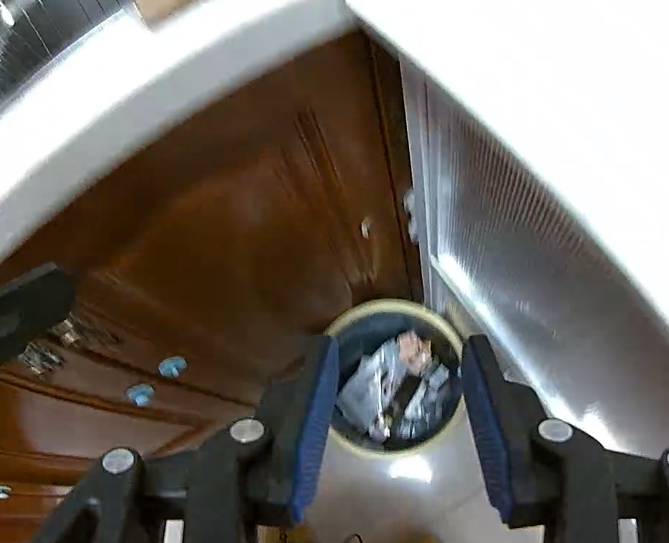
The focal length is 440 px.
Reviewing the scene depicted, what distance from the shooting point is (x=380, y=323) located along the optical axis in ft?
2.23

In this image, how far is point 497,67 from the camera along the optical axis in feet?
0.49

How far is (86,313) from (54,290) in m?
0.27

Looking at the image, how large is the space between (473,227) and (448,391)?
0.43m

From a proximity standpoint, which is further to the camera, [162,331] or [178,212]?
[162,331]

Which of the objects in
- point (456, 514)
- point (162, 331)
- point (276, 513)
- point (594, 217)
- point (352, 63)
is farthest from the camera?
point (456, 514)

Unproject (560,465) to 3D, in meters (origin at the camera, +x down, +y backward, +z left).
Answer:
(0.035, -0.064, -0.038)

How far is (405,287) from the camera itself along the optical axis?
0.69m

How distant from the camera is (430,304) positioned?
0.62m

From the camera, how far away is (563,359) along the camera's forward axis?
0.999 feet

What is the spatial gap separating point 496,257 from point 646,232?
212mm

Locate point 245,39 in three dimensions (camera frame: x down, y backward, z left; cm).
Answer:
(-12.2, -20.9, 5.2)

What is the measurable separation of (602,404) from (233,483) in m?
0.31

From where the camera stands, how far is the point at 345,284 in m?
0.58

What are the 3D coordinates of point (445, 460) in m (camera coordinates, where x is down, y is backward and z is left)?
(0.353, -0.740, -0.192)

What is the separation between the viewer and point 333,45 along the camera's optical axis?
259mm

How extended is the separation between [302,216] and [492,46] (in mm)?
279

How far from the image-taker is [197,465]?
7.1 cm

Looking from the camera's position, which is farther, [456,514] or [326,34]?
[456,514]

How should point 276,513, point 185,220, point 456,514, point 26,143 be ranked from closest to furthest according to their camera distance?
1. point 276,513
2. point 26,143
3. point 185,220
4. point 456,514

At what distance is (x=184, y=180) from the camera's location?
0.974ft

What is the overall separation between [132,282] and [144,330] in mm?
84

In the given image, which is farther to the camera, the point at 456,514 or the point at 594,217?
the point at 456,514
